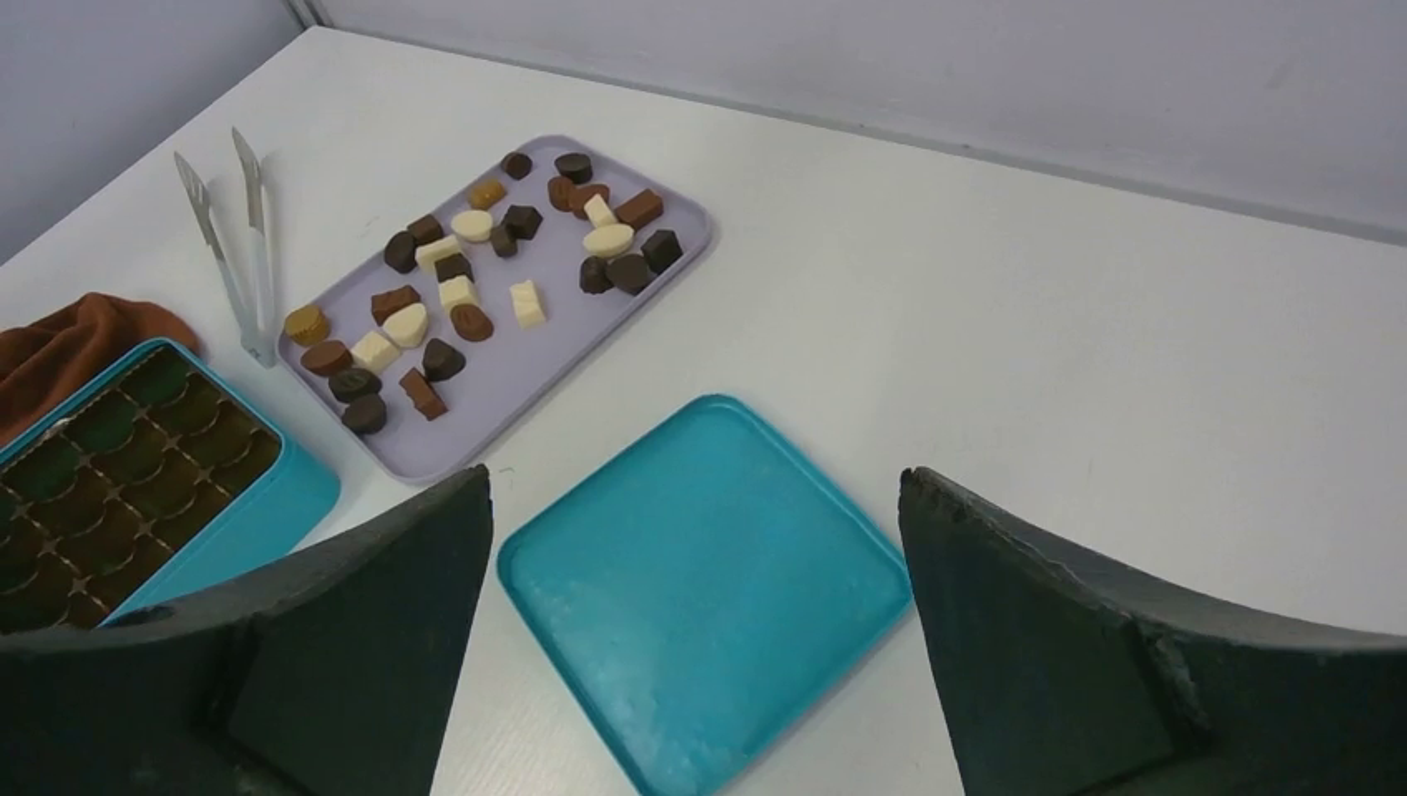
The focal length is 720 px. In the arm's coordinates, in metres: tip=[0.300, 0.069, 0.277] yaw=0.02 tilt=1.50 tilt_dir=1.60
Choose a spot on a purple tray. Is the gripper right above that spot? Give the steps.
Purple tray: at (525, 357)
Spot straight below the gripper: (764, 726)
Gap right in the image ~ -0.159 m
Gap up in the image ~ 0.251 m
Image right, in the arm's axes = (cos(yaw), sin(yaw)) = (cos(0.02), sin(0.02)) = (1.000, 0.020)
Image up, in the arm's axes = (-sin(yaw), cos(yaw)) = (-0.020, 1.000)
Move = gap right * image right + gap up * image up = -0.159 * (1.000, 0.020) + 0.251 * (-0.020, 1.000) = (-0.164, 0.248) m
New position = tip + move = (0.300, 0.069) + (-0.164, 0.248) = (0.136, 0.317) m
Length of the move = sqrt((-0.164)**2 + 0.248**2) = 0.297 m
Lined up (within 0.02 m)? 0.297 >= 0.02, so no
